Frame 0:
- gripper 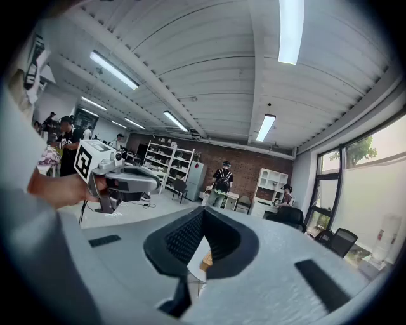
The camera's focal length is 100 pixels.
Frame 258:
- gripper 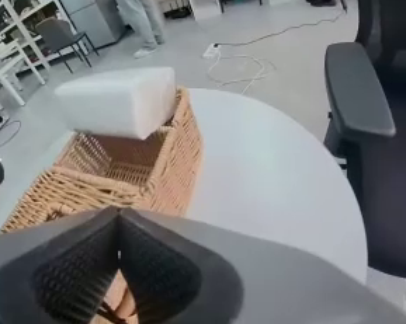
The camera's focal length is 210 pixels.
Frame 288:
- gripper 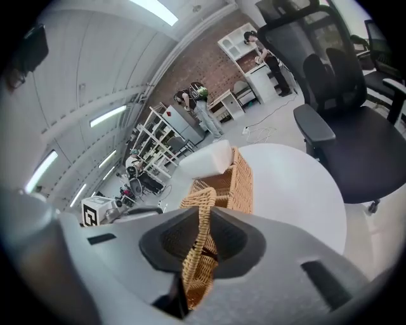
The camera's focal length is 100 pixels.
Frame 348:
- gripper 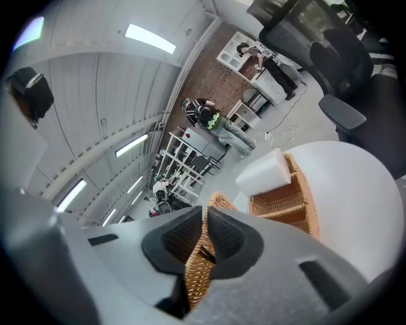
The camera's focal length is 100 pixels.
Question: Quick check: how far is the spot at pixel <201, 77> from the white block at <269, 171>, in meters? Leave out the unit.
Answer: 3.35

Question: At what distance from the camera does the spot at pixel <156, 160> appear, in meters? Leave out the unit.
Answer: 4.47

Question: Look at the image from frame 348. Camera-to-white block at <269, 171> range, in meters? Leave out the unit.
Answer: 0.15

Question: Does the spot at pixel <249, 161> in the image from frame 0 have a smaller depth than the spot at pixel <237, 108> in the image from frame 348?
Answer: No

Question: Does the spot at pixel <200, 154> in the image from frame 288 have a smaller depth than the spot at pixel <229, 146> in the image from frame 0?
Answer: Yes

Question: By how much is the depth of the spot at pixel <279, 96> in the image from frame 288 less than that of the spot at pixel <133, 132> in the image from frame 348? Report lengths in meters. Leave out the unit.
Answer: 1.02

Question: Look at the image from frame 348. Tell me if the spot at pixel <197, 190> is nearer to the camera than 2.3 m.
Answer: No

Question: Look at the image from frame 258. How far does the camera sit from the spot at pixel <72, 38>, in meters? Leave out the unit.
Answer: 1.79

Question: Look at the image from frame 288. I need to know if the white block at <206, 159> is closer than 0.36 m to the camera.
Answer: Yes

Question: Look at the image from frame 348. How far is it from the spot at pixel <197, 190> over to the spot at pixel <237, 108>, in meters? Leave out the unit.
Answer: 2.94

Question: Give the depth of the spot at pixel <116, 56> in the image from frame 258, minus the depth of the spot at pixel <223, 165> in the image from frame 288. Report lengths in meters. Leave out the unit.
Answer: 1.99

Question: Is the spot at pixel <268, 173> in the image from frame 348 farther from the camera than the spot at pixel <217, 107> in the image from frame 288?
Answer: No

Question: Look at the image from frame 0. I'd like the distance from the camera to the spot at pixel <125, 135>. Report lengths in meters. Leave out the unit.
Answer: 3.64

